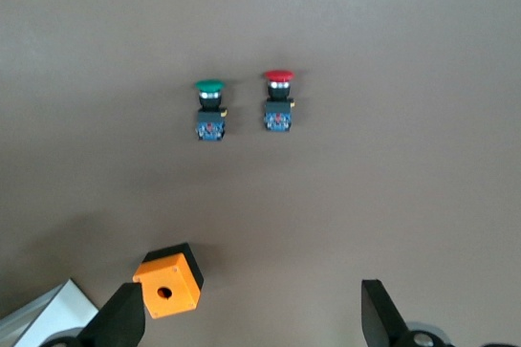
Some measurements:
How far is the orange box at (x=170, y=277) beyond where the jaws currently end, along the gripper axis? 13.9 in more.
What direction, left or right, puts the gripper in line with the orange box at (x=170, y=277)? Left, as far as I can tell.
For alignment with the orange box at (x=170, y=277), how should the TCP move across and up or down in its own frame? The gripper should go 5.5 in to the left and 6.4 in down.
